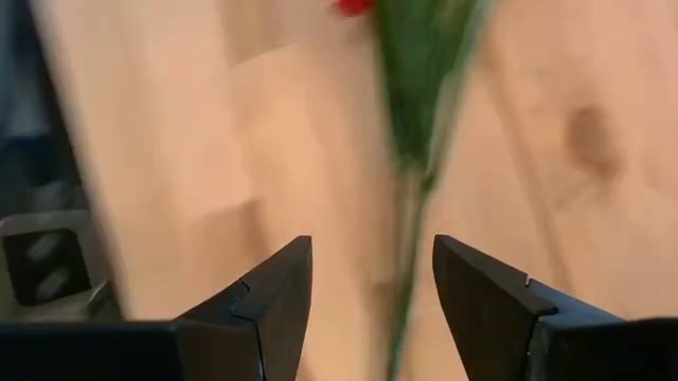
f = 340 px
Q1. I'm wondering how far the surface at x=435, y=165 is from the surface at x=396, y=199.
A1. Approximately 2.4 centimeters.

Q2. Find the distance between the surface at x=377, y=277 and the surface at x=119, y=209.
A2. Roughly 14.7 centimeters in a straight line.

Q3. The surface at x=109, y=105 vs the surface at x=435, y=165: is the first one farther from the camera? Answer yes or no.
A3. yes

